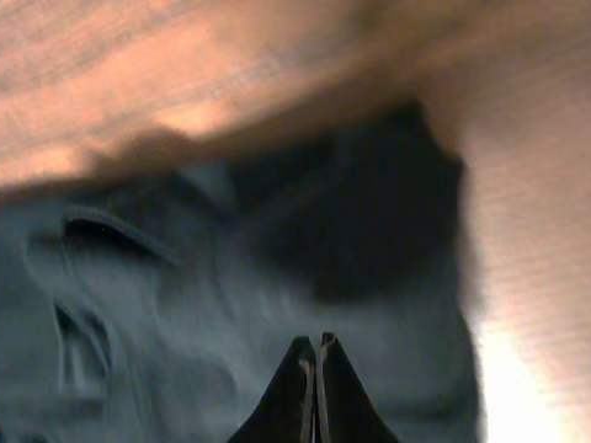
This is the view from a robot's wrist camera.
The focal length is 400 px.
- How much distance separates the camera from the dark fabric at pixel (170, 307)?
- 16.7 centimeters.
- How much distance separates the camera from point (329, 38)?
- 13.4 centimeters.
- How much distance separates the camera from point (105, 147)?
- 17.0 centimeters.
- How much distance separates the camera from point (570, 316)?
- 14.4 centimeters.
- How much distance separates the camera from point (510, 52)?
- 12.1 centimeters.
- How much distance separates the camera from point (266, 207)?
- 15.6 centimeters.
